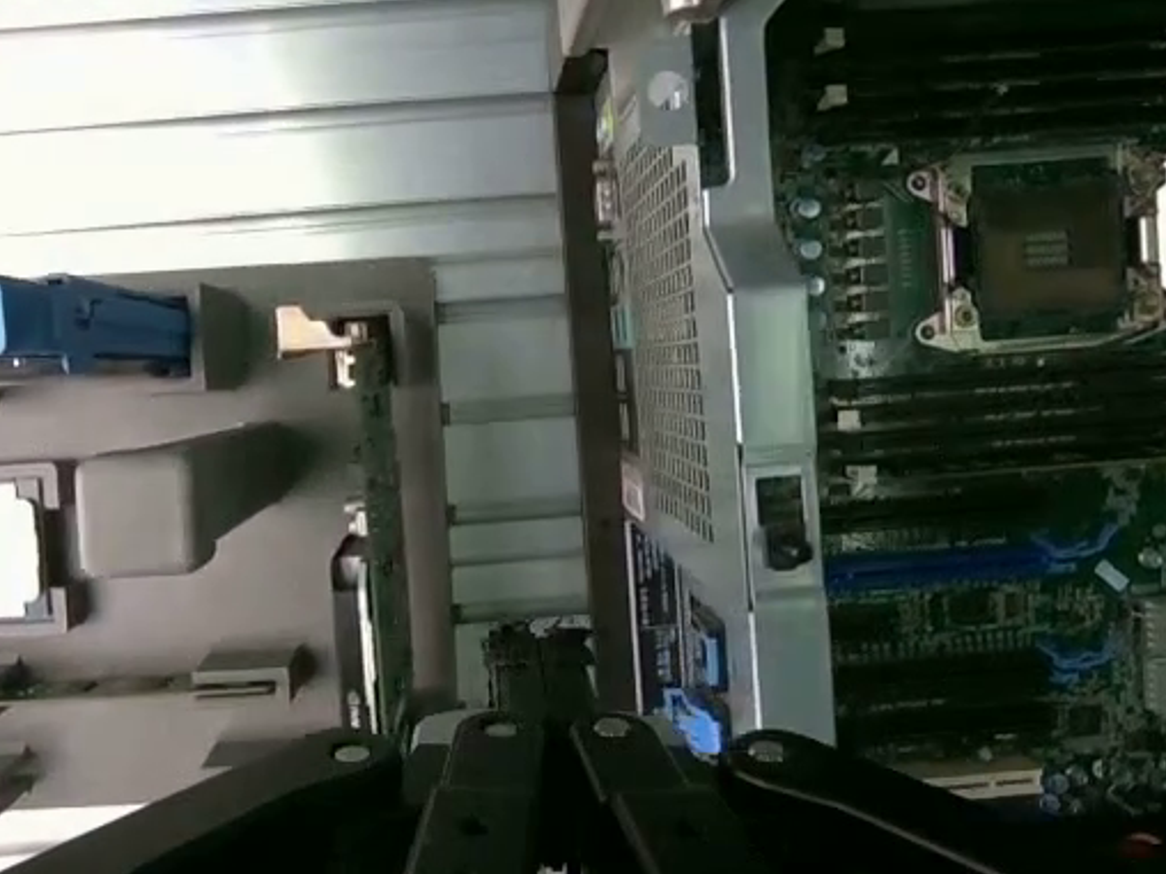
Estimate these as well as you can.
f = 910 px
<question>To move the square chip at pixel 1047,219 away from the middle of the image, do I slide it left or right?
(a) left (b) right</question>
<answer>(b) right</answer>
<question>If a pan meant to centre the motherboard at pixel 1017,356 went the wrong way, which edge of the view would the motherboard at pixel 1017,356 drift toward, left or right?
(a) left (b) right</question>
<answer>(b) right</answer>
